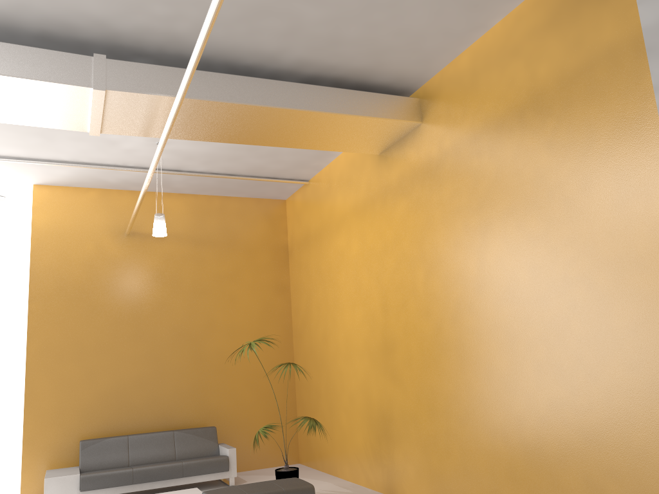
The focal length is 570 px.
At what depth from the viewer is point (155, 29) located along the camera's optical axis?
4942mm

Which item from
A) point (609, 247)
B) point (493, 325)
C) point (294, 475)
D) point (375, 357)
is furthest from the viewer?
point (375, 357)

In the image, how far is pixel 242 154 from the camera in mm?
7937

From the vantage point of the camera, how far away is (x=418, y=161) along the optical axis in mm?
6323

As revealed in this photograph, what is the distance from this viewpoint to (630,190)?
3.91 m

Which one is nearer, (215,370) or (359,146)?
(359,146)

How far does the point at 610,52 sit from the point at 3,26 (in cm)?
480

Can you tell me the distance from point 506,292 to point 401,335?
184cm

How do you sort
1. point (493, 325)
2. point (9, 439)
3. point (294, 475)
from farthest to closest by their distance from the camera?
point (9, 439)
point (294, 475)
point (493, 325)

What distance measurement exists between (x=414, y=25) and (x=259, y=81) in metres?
1.55

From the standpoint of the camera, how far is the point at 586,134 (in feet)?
14.0

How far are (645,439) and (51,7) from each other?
541 cm

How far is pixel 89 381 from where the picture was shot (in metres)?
8.34

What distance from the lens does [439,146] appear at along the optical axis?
5973 millimetres

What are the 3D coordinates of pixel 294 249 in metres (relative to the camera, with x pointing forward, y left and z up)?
(9.80, 0.60, -0.05)

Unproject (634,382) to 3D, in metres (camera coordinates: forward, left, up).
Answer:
(3.84, -2.05, -0.91)

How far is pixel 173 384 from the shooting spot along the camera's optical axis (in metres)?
8.81

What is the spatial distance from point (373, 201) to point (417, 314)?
5.57ft

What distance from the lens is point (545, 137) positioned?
4625mm

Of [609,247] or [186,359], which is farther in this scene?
[186,359]

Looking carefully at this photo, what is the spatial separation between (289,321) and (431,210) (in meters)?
4.45

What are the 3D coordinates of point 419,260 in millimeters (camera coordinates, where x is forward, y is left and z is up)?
(6265, -986, -152)

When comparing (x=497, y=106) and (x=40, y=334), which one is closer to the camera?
(x=497, y=106)
